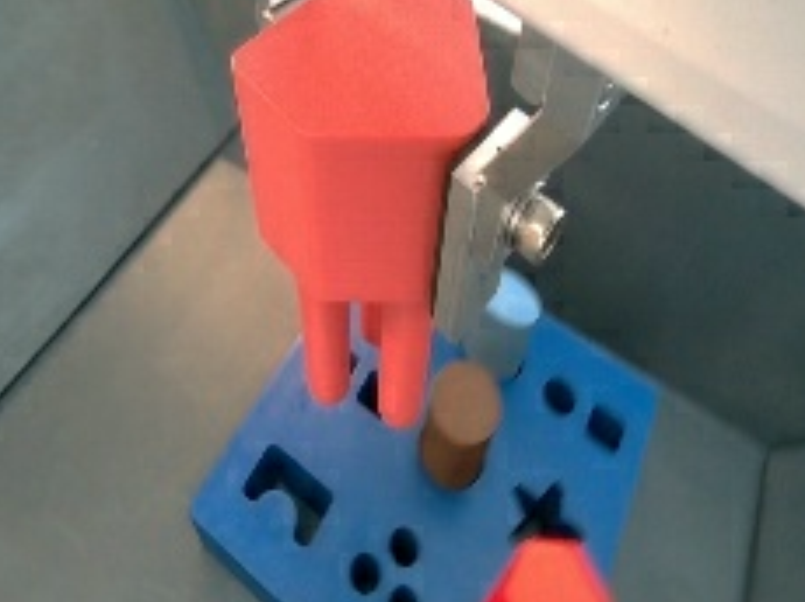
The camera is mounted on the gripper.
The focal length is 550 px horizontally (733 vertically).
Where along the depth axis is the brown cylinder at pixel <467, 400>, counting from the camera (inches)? Close to 12.4 in.
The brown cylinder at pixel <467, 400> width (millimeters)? The brown cylinder at pixel <467, 400>: about 36 mm.
